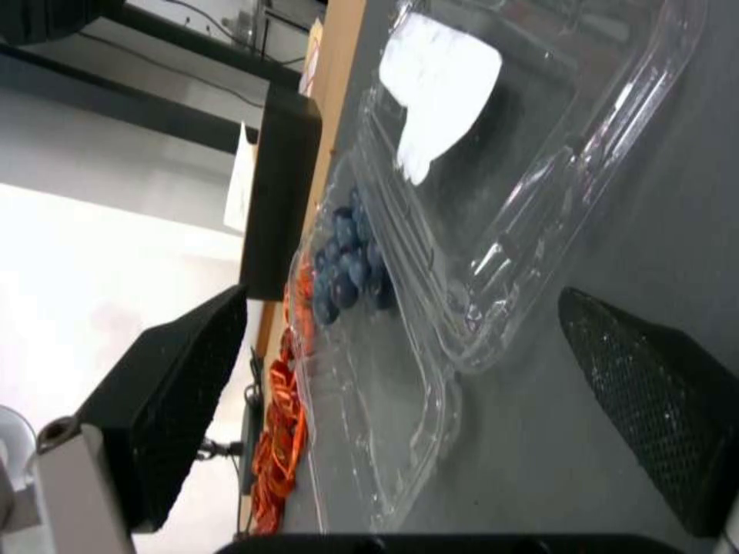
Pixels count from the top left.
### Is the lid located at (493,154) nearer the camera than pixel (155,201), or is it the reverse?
The lid located at (493,154) is in front.

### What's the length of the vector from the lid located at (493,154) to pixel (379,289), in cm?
Roughly 9.5 centimetres.

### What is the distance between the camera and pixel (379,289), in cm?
Approximately 23.0 centimetres.

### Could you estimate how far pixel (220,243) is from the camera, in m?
Its depth is about 0.684 metres.

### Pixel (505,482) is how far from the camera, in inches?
The camera is 5.4 inches from pixel (505,482).

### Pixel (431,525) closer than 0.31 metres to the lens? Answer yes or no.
yes

